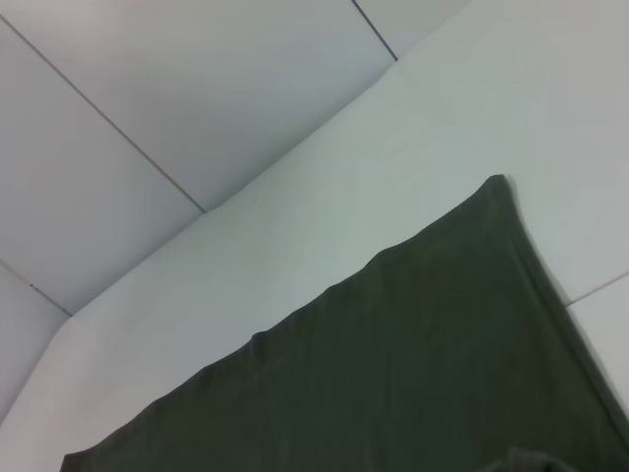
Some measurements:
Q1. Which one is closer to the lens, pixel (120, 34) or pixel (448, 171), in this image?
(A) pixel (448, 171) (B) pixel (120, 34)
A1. (A)

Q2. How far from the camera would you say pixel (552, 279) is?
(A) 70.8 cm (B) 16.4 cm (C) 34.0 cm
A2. (C)

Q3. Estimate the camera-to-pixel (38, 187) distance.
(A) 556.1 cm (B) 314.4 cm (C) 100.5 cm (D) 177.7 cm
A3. (C)

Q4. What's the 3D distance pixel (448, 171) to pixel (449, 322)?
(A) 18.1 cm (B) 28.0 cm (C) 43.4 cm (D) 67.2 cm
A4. (A)

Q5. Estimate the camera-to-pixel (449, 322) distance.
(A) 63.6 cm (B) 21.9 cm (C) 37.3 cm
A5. (C)

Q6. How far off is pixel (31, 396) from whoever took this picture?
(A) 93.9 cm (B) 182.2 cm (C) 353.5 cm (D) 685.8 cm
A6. (A)

